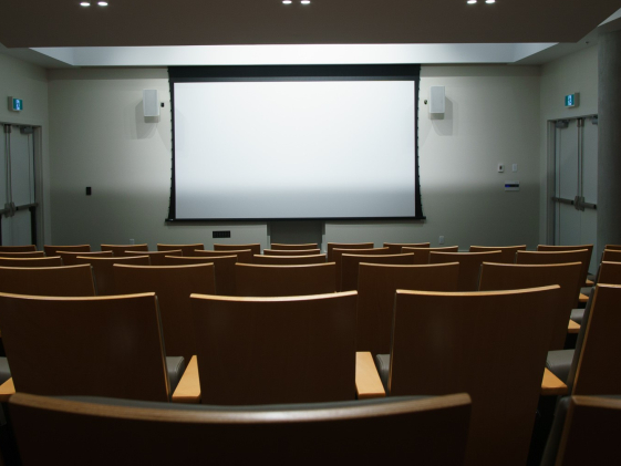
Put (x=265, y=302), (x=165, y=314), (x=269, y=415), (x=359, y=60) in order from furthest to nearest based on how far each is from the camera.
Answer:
(x=359, y=60)
(x=165, y=314)
(x=265, y=302)
(x=269, y=415)

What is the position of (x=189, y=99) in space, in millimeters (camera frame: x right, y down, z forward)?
(-1973, -2185, 10430)

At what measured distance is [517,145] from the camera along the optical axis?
1081cm

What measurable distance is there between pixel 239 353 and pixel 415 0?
5.35 m

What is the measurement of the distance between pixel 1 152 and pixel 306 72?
4815 mm

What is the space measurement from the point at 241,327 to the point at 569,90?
9423mm

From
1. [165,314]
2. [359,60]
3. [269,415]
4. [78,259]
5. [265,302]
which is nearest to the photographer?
[269,415]

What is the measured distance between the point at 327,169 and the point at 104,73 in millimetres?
3985

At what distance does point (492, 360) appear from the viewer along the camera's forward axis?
176cm

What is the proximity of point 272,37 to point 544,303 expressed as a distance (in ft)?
20.9

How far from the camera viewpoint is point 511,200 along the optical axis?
10892 millimetres

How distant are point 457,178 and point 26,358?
9.64 m

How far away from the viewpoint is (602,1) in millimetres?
6178

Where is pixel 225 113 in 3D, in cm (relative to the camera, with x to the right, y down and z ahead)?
(-140, -196, 1047)

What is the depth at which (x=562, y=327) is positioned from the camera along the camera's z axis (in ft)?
8.92

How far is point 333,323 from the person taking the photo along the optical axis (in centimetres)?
176

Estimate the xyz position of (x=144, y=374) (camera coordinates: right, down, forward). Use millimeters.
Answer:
(-481, 410, 1836)

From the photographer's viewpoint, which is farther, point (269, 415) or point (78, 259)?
point (78, 259)

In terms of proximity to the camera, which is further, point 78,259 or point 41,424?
point 78,259

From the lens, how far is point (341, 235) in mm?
10739

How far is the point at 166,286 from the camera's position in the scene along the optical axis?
9.34 feet

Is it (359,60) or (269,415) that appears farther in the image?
(359,60)

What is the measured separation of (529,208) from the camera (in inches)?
429
